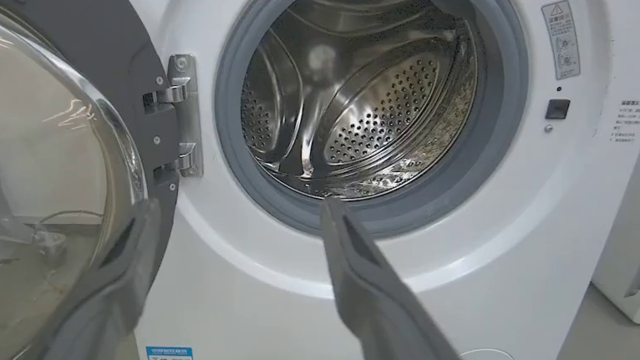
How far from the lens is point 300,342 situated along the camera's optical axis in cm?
57.6

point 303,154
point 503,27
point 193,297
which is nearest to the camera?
point 503,27

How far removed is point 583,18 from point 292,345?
20.26 inches

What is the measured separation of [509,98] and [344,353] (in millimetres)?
392

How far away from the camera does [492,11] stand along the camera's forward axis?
1.432ft

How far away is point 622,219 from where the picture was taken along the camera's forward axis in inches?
35.30

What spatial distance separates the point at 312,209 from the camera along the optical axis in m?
0.519

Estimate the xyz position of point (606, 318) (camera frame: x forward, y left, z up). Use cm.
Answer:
(90.3, -57.2, -28.0)

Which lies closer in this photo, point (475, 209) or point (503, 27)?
point (503, 27)

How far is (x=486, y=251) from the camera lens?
551 millimetres

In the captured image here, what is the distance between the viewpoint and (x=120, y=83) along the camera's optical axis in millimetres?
330

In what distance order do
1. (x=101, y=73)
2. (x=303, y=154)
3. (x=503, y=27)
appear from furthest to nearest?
(x=303, y=154), (x=503, y=27), (x=101, y=73)

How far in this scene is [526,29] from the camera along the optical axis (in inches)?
17.86

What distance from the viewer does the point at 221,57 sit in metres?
0.429

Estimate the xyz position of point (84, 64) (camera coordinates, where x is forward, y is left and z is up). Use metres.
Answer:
(0.295, 0.184, 0.092)

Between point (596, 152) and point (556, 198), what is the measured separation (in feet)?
0.209

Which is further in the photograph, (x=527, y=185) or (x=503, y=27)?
(x=527, y=185)

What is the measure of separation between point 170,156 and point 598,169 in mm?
474

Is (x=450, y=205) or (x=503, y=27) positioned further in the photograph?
(x=450, y=205)

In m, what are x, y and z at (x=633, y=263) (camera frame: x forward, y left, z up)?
(0.878, -0.602, -0.162)

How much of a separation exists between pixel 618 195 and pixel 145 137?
534mm

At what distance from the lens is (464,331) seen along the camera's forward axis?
0.594 meters

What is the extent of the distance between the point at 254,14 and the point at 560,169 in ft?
1.285
